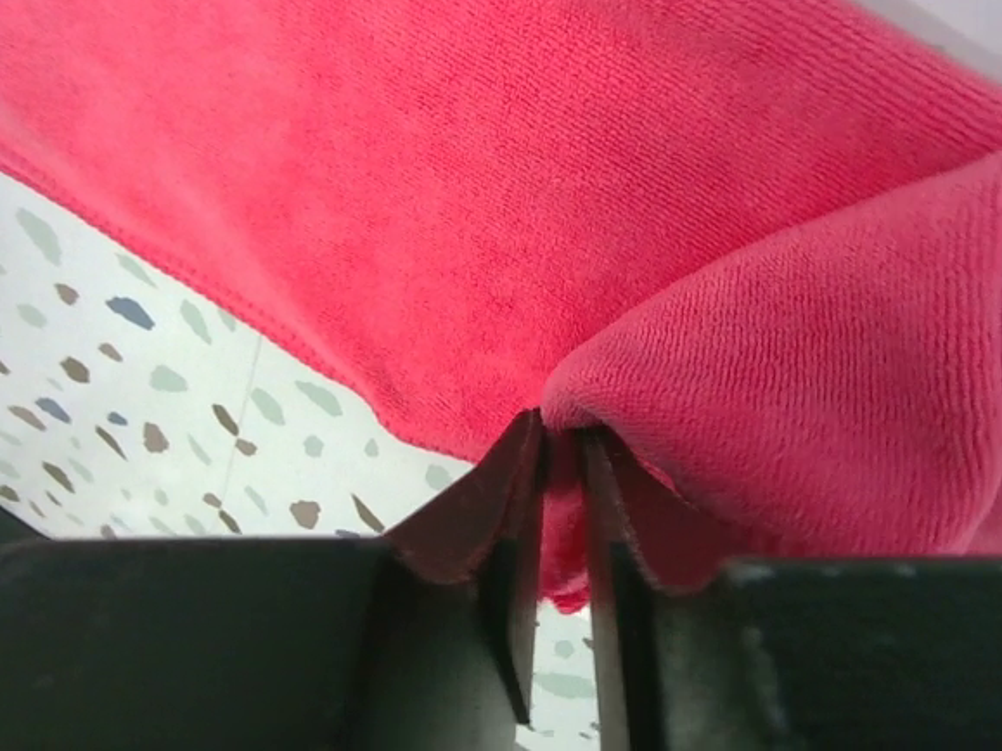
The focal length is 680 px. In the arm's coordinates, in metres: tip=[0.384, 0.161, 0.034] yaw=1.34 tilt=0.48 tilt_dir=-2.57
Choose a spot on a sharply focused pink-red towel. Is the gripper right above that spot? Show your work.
Sharply focused pink-red towel: at (601, 170)
Where the gripper would land: (561, 428)
Gap right in the picture ~ 0.002 m
Gap up in the picture ~ 0.052 m
Picture right, in the arm's axes = (cos(yaw), sin(yaw)) = (cos(1.34), sin(1.34)) = (0.229, 0.973)
Picture up, in the arm's axes = (-sin(yaw), cos(yaw)) = (-0.973, 0.229)
Move = gap right * picture right + gap up * picture up = 0.002 * (0.229, 0.973) + 0.052 * (-0.973, 0.229) = (-0.050, 0.014) m
Goal = tip + move = (0.384, 0.161) + (-0.050, 0.014) = (0.334, 0.175) m
Distance to move = sqrt((-0.050)**2 + 0.014**2) = 0.052 m
Lined up (within 0.02 m)? 0.052 >= 0.02, so no
